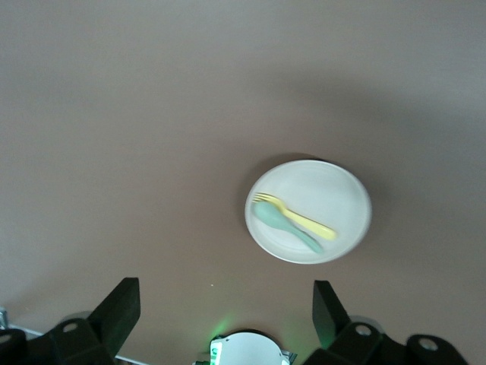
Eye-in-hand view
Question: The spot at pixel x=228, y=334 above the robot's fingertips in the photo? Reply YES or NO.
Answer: NO

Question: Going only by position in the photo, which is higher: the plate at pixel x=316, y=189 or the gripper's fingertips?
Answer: The plate at pixel x=316, y=189

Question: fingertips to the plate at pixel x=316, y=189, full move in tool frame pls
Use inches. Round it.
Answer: Right 5 inches / up 1 inch / forward 13 inches

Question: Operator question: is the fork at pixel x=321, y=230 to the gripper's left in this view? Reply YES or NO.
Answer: NO

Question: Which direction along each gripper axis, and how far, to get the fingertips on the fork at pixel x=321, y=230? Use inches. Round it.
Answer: Right 6 inches / down 2 inches / forward 14 inches

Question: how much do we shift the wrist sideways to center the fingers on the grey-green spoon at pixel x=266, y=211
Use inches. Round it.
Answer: Right 2 inches

